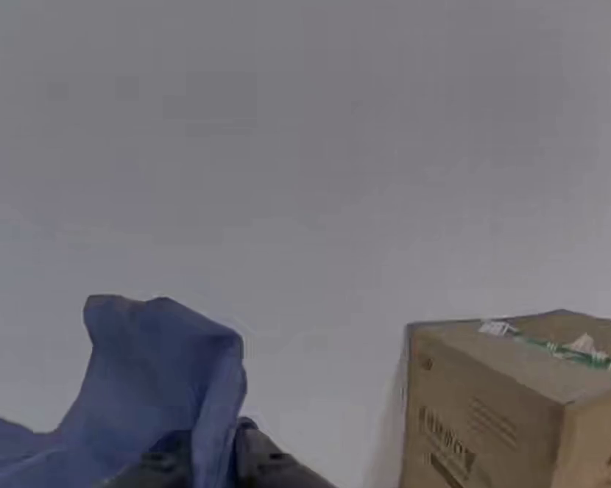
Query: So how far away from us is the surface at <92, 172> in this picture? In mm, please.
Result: 960
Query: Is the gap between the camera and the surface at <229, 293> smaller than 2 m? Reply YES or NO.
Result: YES
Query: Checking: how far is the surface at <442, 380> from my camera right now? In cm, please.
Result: 90.5
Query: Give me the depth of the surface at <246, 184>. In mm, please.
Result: 1027
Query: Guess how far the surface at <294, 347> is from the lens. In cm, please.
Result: 104.8
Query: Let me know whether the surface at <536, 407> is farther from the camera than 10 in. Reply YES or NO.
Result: YES
